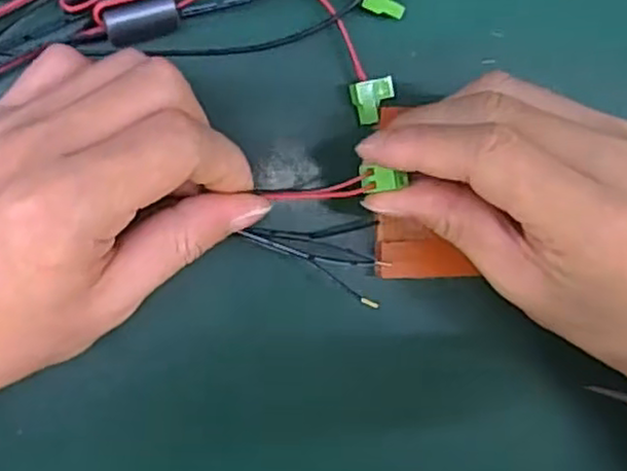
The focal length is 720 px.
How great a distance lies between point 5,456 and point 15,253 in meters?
0.125

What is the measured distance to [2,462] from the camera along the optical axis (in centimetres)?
29.3

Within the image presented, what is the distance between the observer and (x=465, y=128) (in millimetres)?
240

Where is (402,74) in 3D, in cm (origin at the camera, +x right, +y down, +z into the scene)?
(3.9, -7.0, 31.3)

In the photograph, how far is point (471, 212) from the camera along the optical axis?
0.264m

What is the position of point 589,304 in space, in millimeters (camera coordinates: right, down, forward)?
(94, 23, 251)

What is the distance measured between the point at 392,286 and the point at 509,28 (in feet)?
0.423

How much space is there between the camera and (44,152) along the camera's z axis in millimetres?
216

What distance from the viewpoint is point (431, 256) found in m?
0.315

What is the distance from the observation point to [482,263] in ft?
0.896

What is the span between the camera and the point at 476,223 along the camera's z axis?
26.5 cm

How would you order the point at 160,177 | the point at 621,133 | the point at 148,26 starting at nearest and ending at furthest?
the point at 160,177 → the point at 621,133 → the point at 148,26

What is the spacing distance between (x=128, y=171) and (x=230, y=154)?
4.1 centimetres

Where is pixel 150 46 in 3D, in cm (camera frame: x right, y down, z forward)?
(-6.5, -7.6, 28.5)

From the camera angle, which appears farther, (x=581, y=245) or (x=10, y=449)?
(x=10, y=449)

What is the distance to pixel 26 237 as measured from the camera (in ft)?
0.678

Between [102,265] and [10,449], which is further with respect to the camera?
[10,449]

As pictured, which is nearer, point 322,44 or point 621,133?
point 621,133

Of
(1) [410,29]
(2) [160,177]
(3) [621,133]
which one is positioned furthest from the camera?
(1) [410,29]

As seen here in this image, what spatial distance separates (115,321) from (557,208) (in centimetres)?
15.3

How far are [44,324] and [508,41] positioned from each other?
232 mm

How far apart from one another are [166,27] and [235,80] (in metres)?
0.036

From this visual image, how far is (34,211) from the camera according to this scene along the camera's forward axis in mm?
205
